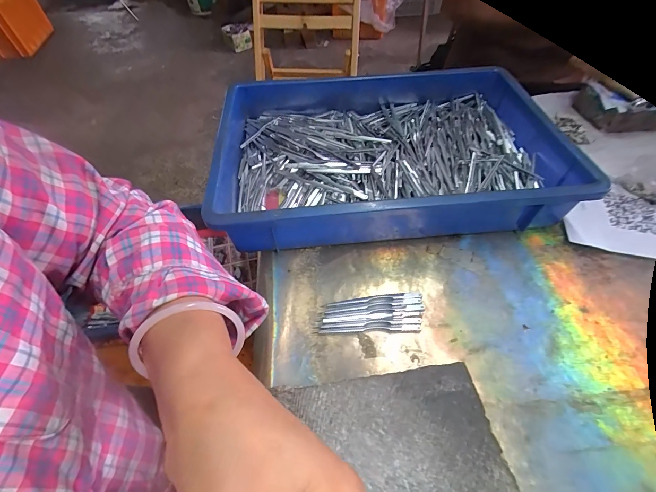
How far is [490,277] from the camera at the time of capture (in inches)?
13.97

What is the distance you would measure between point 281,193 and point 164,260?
0.230m

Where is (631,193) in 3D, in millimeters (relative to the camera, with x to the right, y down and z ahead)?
(409, -71, 421)

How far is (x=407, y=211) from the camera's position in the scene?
1.078 ft

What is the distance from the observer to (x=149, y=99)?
1.642 m

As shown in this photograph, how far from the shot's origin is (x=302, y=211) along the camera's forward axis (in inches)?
12.48

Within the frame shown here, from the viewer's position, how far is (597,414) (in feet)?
0.880

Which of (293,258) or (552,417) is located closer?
(552,417)

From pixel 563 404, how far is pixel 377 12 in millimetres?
1941

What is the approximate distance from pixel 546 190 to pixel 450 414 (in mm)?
251

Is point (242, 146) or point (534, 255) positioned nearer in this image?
point (534, 255)

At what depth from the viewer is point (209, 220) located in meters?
0.319

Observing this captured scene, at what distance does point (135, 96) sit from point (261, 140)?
164.7cm

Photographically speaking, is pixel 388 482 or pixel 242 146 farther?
pixel 242 146

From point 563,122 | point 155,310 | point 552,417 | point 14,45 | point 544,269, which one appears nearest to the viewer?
point 155,310

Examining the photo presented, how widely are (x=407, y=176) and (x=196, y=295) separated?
303 millimetres

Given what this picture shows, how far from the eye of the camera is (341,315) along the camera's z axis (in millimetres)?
330

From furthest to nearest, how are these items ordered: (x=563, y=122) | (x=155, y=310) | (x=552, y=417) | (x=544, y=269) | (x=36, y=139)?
(x=563, y=122), (x=544, y=269), (x=552, y=417), (x=36, y=139), (x=155, y=310)

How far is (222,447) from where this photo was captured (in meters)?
0.122

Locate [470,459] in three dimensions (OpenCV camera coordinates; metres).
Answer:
(0.095, 0.142, 0.207)

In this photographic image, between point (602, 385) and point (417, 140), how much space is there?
0.352 m

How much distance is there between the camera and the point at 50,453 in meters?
0.167

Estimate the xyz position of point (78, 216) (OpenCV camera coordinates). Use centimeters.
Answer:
(-17.7, -2.1, 22.1)
